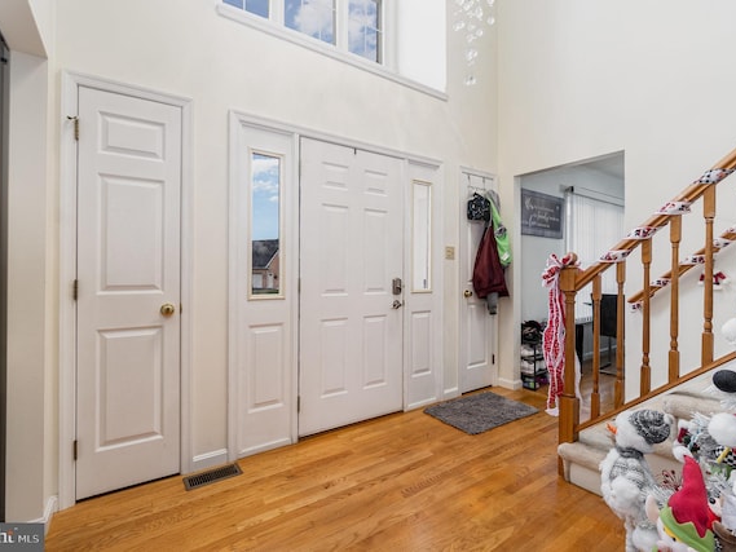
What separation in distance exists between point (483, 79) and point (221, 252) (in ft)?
9.85

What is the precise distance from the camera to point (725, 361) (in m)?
1.64

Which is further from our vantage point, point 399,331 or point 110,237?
point 399,331

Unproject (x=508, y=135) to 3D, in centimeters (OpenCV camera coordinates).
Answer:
(139, -139, 361)

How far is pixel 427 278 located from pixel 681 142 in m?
2.00

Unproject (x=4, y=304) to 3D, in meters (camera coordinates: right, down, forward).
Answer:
(-1.57, 0.12, 1.59)

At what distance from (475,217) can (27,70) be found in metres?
3.11

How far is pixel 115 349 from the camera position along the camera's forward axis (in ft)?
6.33

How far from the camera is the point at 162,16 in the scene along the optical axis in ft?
6.71

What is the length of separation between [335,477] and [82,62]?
2.55 meters

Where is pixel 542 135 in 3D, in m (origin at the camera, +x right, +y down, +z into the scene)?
(1.59, -1.28, 3.33)

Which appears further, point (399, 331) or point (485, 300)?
point (485, 300)

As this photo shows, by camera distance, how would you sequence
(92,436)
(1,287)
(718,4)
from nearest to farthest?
(1,287), (92,436), (718,4)

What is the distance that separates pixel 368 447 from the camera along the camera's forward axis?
2.41 metres

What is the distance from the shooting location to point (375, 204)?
2.86m

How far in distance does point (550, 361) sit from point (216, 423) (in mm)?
1998

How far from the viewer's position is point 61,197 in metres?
1.79

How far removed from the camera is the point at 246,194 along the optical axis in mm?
2309

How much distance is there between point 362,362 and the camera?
282cm

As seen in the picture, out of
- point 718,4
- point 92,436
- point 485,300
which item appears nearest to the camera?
point 92,436

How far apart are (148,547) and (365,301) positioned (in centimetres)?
183

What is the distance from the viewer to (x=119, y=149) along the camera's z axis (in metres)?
1.93

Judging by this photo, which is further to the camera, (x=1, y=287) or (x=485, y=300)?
(x=485, y=300)
